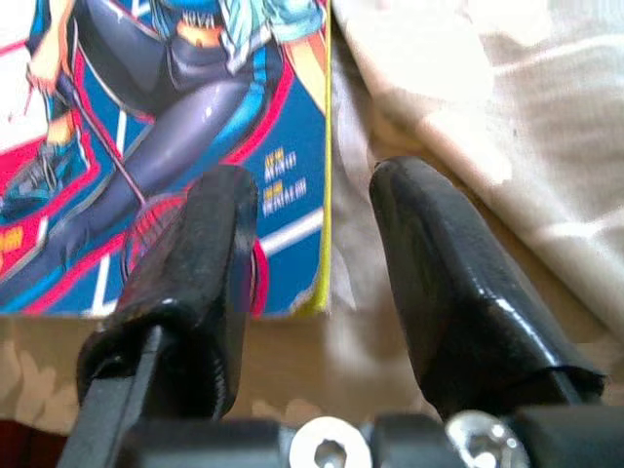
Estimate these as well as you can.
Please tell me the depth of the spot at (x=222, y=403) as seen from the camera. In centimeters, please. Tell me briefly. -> The depth of the spot at (x=222, y=403) is 6.8 centimeters.
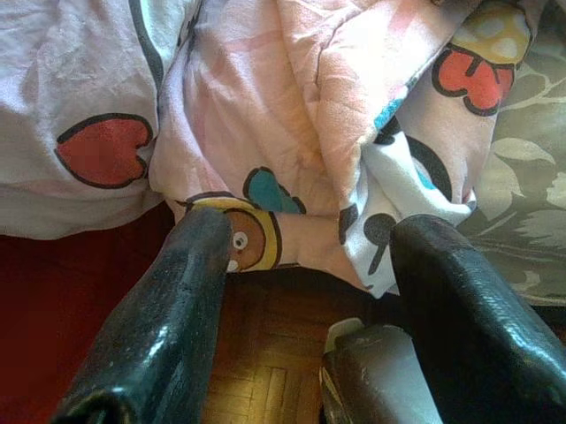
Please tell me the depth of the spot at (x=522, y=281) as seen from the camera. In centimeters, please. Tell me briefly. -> The depth of the spot at (x=522, y=281) is 33.1 centimeters.
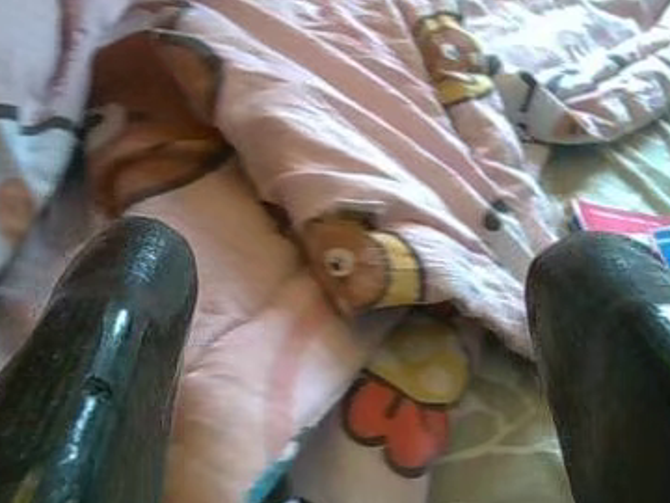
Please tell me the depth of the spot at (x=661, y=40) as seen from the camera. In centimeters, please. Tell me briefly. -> The depth of the spot at (x=661, y=40) is 68.0 centimeters.
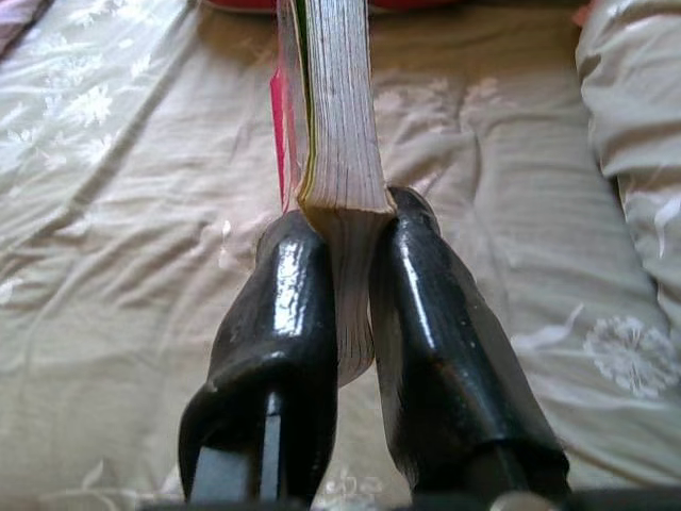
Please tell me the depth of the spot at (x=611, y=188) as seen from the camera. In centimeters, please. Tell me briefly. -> The depth of the spot at (x=611, y=188) is 40.1 centimeters.
